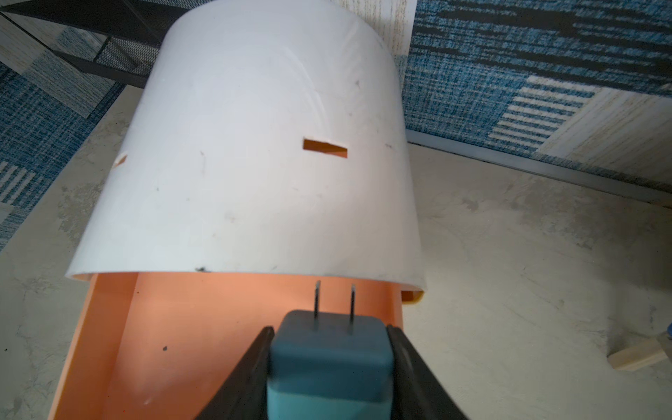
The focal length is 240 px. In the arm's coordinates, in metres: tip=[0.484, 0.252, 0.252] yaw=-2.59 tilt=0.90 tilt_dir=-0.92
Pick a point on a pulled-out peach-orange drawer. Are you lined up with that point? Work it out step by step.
Pulled-out peach-orange drawer: at (166, 330)
Going straight down, the gripper lands at: (333, 342)
Gap right in the image ≈ -0.125 m
Gap up in the image ≈ 0.002 m
Image right, in the arm's axes = (cos(yaw), sin(yaw)) = (cos(-2.59), sin(-2.59)) = (-0.852, -0.524)
Image up, in the arm's axes = (-sin(yaw), cos(yaw)) = (0.524, -0.852)
Move = gap right × image right + gap up × image up = -0.125 × (-0.852, -0.524) + 0.002 × (0.524, -0.852) = (0.108, 0.064) m
New position = tip + move = (0.484, 0.252) + (0.108, 0.064) = (0.592, 0.316) m
Distance to move = √(0.108² + 0.064²) = 0.126 m
Lined up (within 0.02 m)? 0.126 ≥ 0.02, so no
